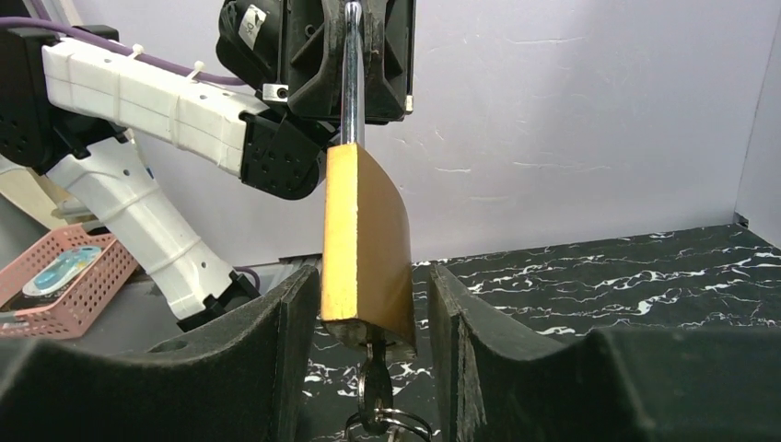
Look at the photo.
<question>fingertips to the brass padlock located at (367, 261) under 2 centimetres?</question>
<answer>No.</answer>
